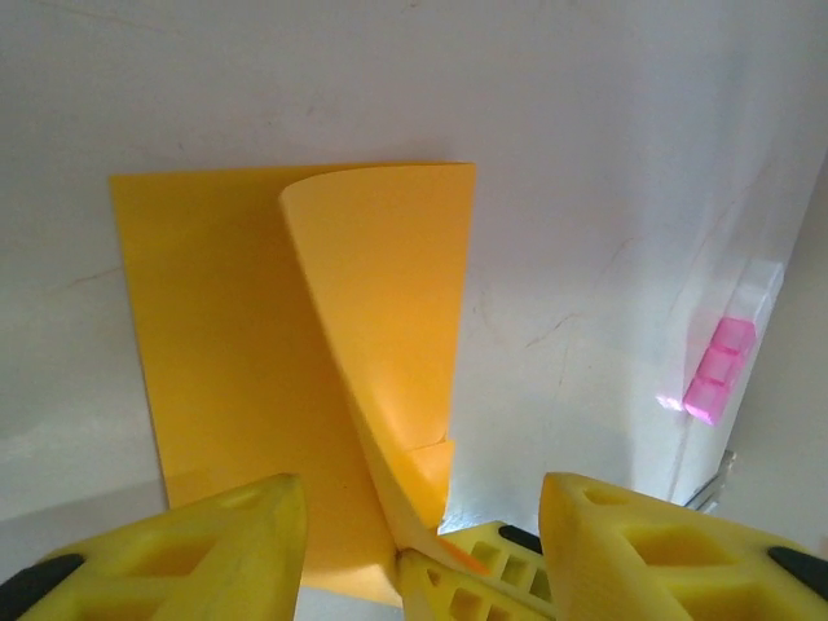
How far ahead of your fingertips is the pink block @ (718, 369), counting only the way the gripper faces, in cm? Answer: 27.7 cm
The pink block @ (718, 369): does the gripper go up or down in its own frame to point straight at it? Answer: down
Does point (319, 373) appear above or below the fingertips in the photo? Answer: above
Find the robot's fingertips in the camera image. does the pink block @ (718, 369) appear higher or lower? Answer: higher
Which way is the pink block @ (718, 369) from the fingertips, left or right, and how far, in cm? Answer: 24.1 cm right
